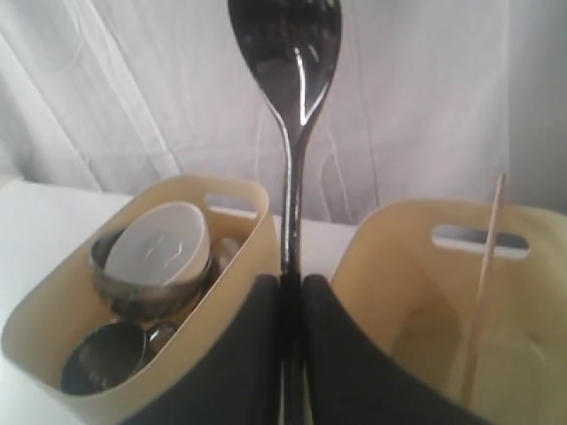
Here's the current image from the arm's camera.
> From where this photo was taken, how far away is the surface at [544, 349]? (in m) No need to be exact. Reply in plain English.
The distance between the lens and the surface at [544, 349] is 0.39 meters.
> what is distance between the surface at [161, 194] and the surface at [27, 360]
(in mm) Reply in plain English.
The 3D distance between the surface at [161, 194] and the surface at [27, 360] comes to 202 millimeters.
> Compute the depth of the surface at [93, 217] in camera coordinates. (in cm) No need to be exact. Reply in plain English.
The surface at [93, 217] sits 75 centimeters from the camera.
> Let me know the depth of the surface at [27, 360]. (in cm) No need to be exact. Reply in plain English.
From the lens, the surface at [27, 360] is about 37 centimeters away.
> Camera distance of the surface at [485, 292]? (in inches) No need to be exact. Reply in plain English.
Measured from the camera, the surface at [485, 292] is 16 inches away.
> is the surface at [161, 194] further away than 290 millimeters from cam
yes
